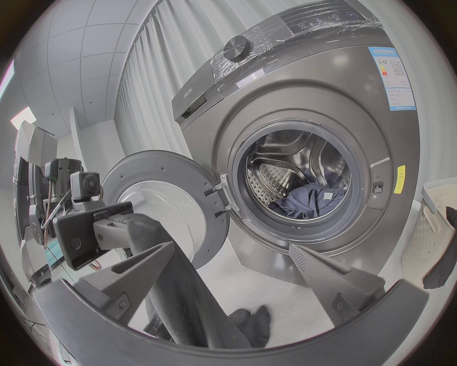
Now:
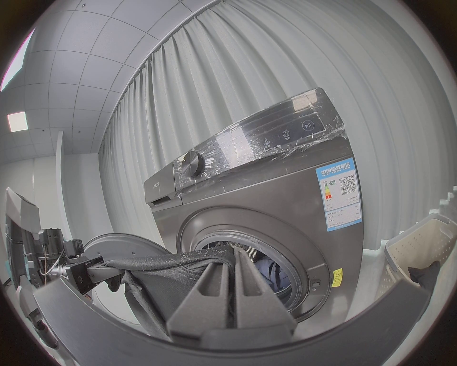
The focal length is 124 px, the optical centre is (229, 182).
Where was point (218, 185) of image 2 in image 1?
[270, 61]
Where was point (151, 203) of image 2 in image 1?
[181, 117]
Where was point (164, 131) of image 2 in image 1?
[182, 72]
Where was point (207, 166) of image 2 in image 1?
[255, 46]
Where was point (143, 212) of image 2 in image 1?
hidden
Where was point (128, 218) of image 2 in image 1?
hidden
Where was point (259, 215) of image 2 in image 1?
[321, 89]
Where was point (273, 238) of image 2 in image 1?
[336, 120]
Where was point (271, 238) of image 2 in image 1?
[334, 120]
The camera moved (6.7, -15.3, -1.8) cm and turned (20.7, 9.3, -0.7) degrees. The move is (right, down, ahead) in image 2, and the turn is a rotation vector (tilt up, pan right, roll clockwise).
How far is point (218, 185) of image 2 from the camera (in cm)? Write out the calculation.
In image 1: (270, 61)
Lens distortion: too large to triangulate
Estimated depth ≈ 25.6 cm
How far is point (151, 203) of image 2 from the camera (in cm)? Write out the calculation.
In image 1: (181, 117)
Lens distortion: too large to triangulate
Estimated depth ≈ 40.1 cm
